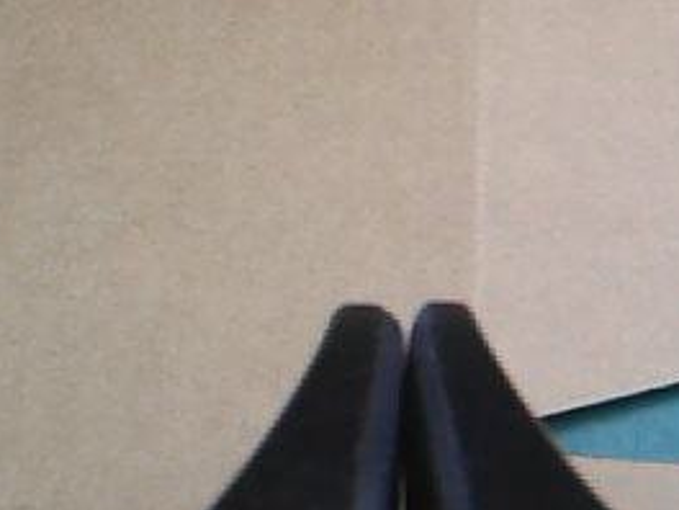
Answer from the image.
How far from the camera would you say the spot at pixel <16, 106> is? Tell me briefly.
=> 290 millimeters.
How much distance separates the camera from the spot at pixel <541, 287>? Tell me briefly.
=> I'd say 261 millimeters.
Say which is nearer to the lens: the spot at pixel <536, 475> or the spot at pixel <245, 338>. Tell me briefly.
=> Going with the spot at pixel <536, 475>.
